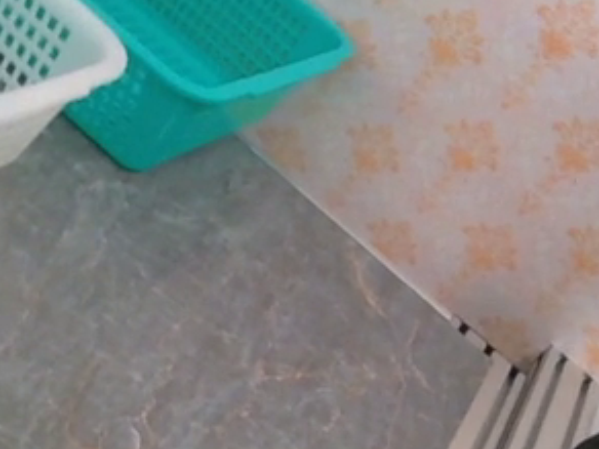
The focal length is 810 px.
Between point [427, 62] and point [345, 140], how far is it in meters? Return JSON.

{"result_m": 0.107}

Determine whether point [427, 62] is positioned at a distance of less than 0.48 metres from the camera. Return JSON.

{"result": false}

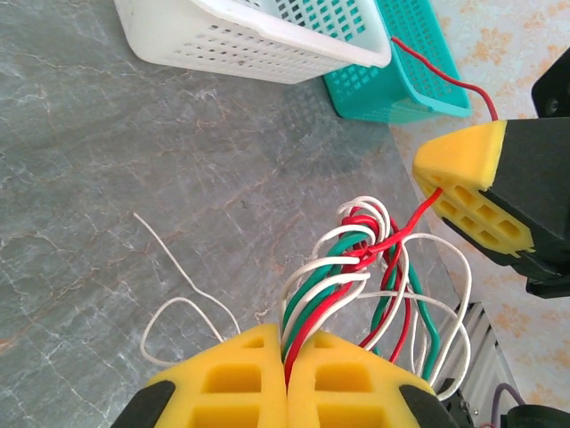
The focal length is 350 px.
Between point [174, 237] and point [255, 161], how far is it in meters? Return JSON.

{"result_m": 0.113}

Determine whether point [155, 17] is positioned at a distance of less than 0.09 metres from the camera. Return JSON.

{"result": false}

